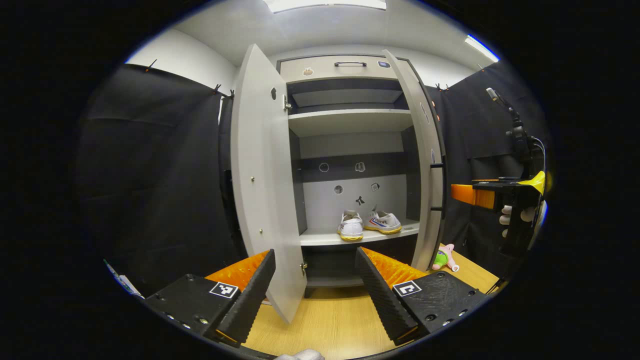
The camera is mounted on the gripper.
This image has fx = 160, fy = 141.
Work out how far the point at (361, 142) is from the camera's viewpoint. About 26.4 inches from the camera.
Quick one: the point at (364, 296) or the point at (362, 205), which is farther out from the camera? Looks like the point at (362, 205).
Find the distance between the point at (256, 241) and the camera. Its depth is about 8.4 inches.
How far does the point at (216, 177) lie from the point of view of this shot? About 33.5 inches.
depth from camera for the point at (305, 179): Close to 27.4 inches.
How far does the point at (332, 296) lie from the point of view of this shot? About 19.0 inches.
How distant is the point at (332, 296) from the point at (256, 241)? About 20.3 inches.
